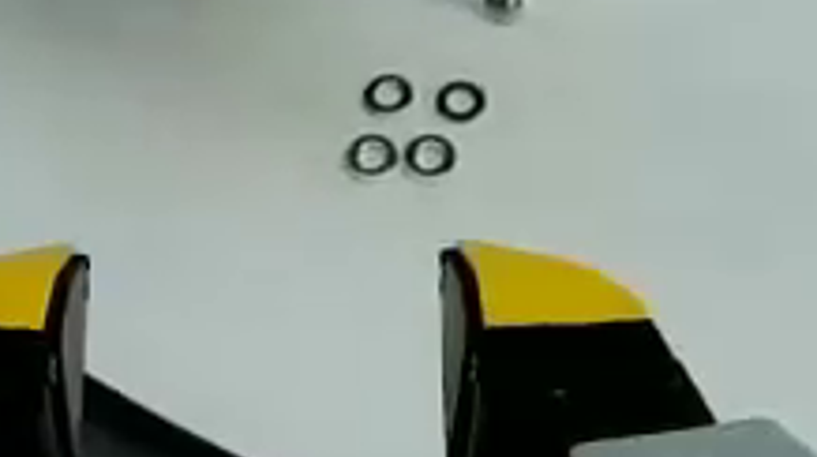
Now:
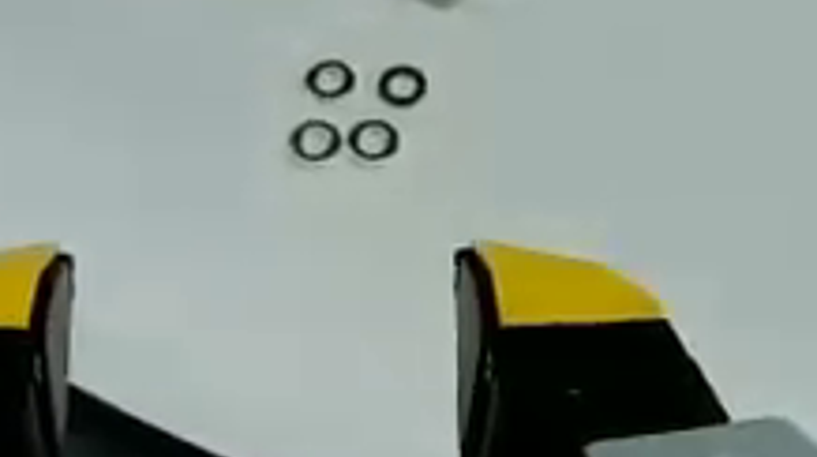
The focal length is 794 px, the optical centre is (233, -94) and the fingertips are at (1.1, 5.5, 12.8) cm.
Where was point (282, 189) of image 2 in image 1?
[335, 205]
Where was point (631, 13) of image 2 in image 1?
[689, 32]
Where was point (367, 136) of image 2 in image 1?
[424, 151]
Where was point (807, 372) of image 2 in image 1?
out of view
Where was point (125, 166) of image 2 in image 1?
[176, 180]
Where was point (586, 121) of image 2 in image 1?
[642, 142]
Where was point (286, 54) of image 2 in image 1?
[344, 68]
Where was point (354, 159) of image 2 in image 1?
[410, 174]
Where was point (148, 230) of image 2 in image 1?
[195, 244]
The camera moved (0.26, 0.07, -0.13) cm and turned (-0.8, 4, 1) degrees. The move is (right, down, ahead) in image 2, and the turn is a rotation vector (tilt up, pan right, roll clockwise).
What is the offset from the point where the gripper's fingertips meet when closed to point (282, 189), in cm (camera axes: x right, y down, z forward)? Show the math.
In image 1: (335, 205)
Lens distortion: too large to triangulate
Depth by eye ≈ 27.4 cm
Right of the camera ≈ 1.8 cm
Down from the camera ≈ 10.2 cm
Offset = (right, down, depth) - fingertips = (1.8, 10.2, 27.4) - (1.1, 5.5, 12.8) = (0.7, 4.7, 14.6) cm
If I closed now, would that point be between the fingertips? no
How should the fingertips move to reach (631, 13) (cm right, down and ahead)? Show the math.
In image 1: (689, 32)
Lens distortion: too large to triangulate
Depth by eye ≈ 30.2 cm
Right of the camera ≈ 16.7 cm
Down from the camera ≈ 4.5 cm
Offset = (right, down, depth) - fingertips = (16.7, 4.5, 30.2) - (1.1, 5.5, 12.8) = (15.6, -1.0, 17.4) cm
If I closed now, would that point be between the fingertips? no
